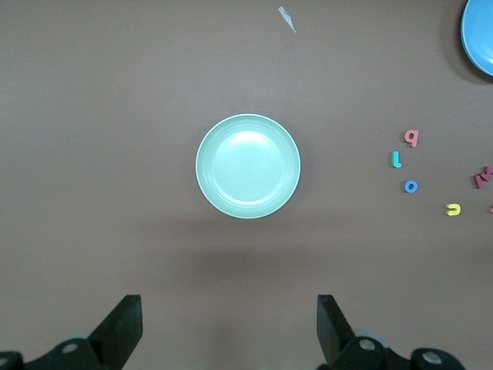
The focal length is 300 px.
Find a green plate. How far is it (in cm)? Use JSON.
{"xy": [247, 165], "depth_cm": 57.9}
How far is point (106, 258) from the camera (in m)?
0.610
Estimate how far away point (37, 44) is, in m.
0.553
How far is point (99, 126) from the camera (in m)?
0.574
